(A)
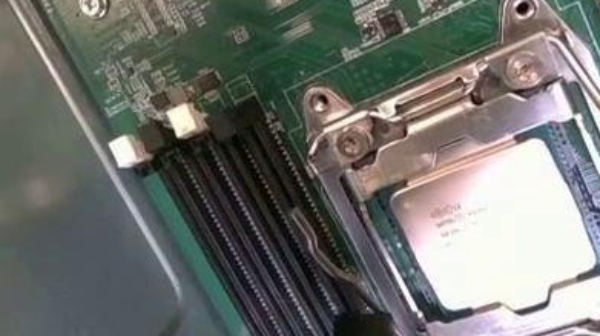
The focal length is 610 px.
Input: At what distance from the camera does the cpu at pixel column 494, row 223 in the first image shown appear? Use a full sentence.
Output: The cpu at pixel column 494, row 223 in the first image shown is at a depth of 6.0 in.
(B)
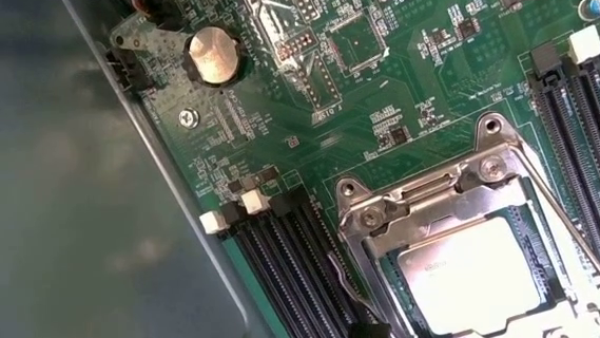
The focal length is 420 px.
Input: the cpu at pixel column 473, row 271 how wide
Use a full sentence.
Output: The breadth of the cpu at pixel column 473, row 271 is about 1.7 in.
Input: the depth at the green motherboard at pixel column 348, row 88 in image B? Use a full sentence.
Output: The green motherboard at pixel column 348, row 88 in image B appears at a camera distance of 5.9 in.
